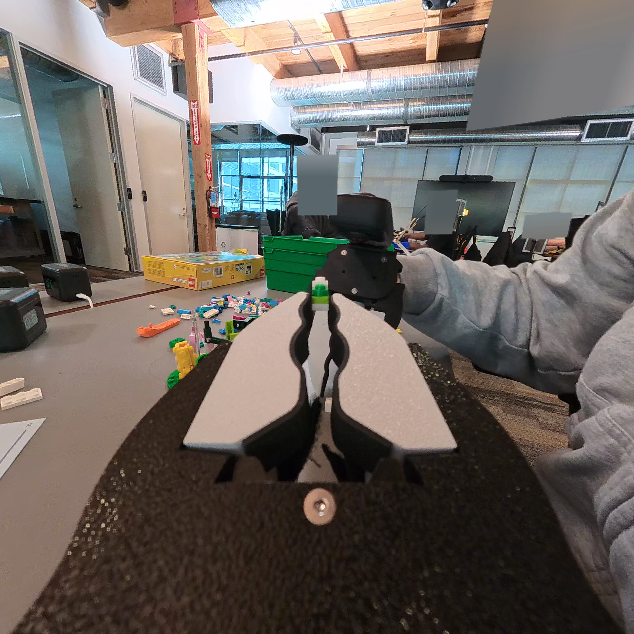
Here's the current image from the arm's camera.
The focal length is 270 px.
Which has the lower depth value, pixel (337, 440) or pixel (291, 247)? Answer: pixel (337, 440)
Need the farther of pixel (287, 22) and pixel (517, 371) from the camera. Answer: pixel (287, 22)
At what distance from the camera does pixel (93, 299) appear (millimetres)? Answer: 519
